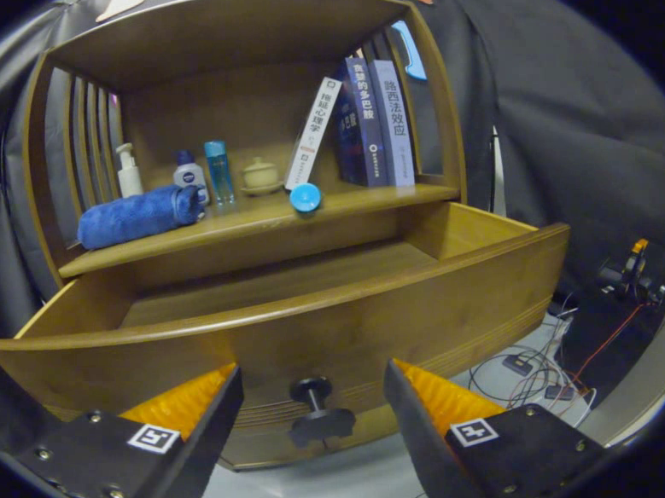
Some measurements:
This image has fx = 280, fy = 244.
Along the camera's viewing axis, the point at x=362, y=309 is 5.6 inches out.
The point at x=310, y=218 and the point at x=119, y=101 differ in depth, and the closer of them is the point at x=310, y=218.
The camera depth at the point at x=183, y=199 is 12.3 inches.
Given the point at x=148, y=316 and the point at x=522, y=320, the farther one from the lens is the point at x=148, y=316.
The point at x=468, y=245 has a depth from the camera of 12.8 inches.
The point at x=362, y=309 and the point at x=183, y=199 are 11.3 inches apart.
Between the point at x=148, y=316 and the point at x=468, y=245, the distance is 17.9 inches.
